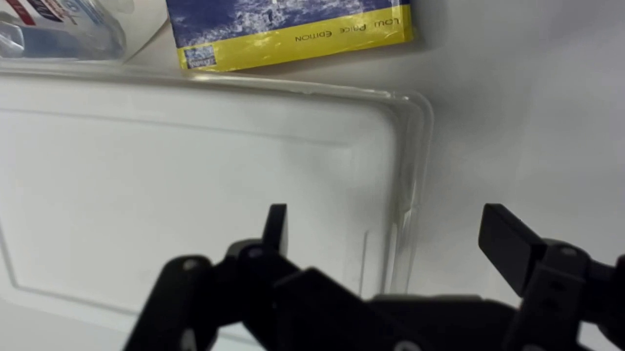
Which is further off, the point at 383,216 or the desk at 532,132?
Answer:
It would be the desk at 532,132.
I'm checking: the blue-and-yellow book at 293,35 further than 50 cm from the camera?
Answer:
no
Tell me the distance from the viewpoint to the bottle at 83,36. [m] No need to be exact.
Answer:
Somewhere near 0.30 m.
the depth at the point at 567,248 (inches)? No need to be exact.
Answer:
About 5 in from the camera.
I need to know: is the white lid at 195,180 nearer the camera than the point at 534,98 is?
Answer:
yes
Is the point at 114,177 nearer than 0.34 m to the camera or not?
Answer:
yes
